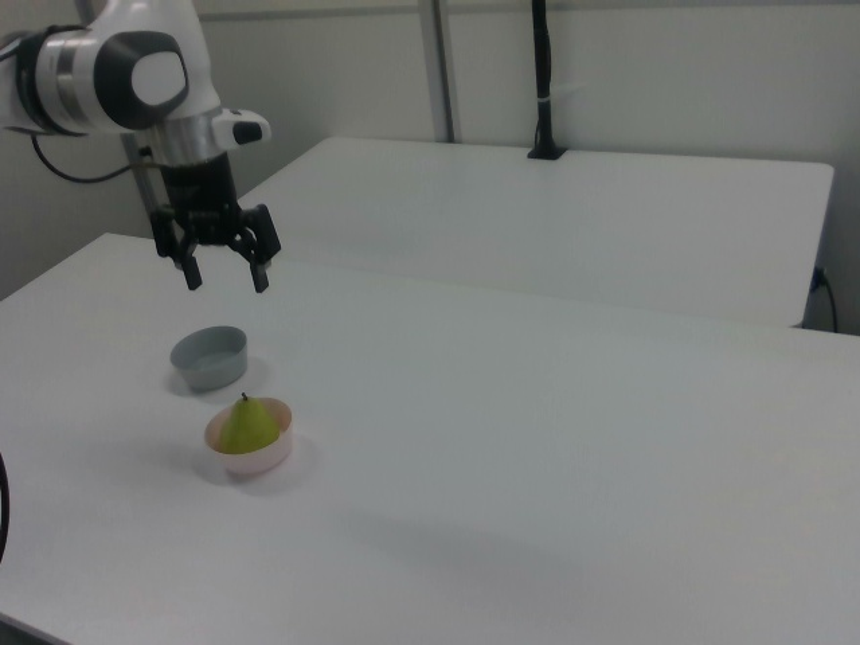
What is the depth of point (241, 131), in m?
0.895
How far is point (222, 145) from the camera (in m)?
0.886
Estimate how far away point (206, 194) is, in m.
0.899
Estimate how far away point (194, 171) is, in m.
0.888
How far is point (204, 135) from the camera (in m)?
0.869
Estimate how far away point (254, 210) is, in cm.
92.1
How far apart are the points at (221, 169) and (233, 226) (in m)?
0.066
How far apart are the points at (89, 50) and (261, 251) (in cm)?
28.0
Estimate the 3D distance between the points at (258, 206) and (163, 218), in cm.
12.2
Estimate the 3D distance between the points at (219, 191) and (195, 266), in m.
0.132
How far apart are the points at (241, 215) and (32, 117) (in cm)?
23.2
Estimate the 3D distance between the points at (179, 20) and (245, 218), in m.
0.219
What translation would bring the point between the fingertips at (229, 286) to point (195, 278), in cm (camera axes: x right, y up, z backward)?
-4.3, 1.0, -0.8
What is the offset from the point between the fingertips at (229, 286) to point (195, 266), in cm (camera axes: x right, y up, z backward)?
-4.3, 2.5, -0.7
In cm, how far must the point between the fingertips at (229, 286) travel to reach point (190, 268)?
5.2
